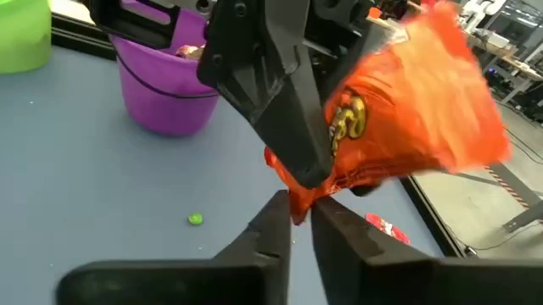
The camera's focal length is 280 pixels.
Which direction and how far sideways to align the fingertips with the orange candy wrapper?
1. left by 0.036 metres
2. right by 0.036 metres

2

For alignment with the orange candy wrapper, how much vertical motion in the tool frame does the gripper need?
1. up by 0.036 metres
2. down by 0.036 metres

1

